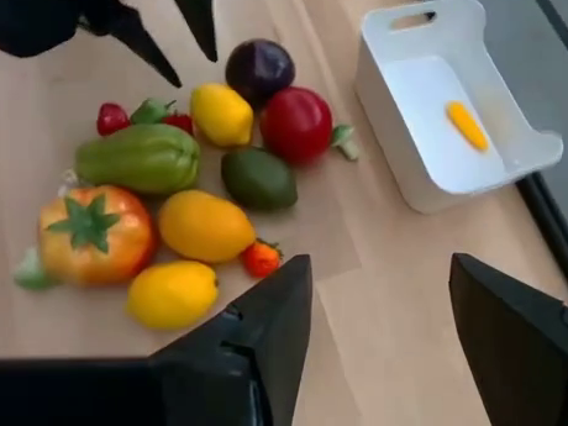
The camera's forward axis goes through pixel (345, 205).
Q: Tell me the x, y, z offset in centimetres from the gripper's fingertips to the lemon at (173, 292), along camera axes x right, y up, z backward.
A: (-13.8, -4.7, -19.3)
